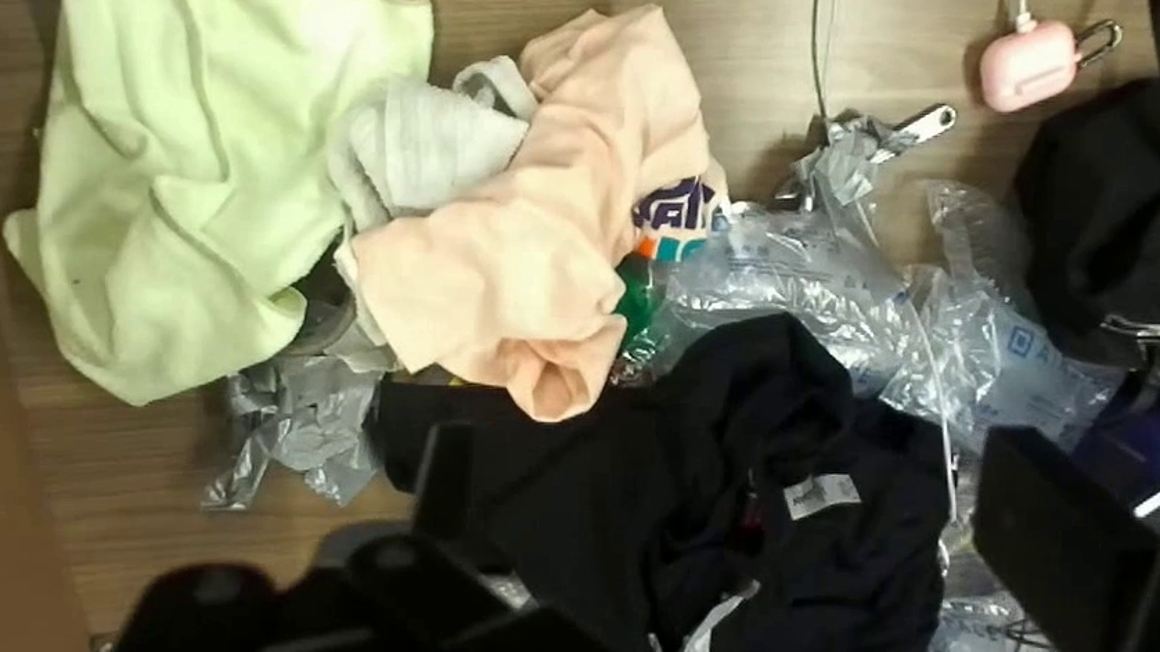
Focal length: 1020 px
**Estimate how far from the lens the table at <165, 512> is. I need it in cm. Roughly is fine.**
Approximately 70 cm.

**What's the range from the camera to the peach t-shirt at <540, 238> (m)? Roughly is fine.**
It's about 0.58 m away.

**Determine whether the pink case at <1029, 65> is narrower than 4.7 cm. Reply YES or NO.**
NO

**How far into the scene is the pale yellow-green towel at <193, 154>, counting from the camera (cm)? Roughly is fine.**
Maybe 60 cm.

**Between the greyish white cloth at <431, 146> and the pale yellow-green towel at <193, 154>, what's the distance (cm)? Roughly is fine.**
It comes to 14 cm.

